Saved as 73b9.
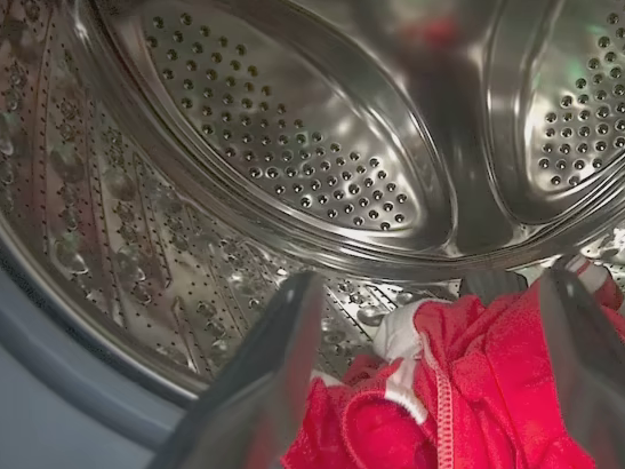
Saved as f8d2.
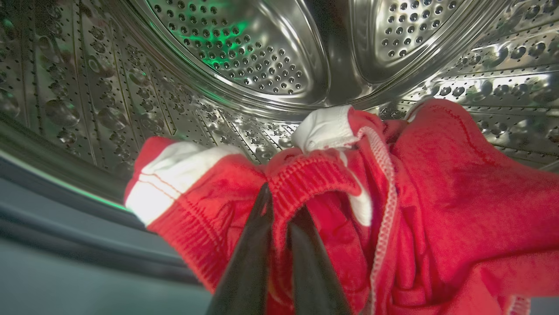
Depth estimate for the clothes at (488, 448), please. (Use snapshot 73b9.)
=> about 20.3 centimeters
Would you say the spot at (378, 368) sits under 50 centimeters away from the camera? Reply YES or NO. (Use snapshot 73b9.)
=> YES
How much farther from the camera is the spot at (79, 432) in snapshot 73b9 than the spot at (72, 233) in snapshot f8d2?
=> 12.0 centimeters
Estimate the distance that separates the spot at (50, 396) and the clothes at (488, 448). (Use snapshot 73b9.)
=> about 16.8 centimeters
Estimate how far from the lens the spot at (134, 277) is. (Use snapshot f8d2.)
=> about 11.2 centimeters
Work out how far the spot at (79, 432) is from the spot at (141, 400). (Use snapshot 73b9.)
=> about 2.7 centimeters
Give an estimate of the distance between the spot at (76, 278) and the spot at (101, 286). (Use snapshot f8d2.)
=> about 1.3 centimeters
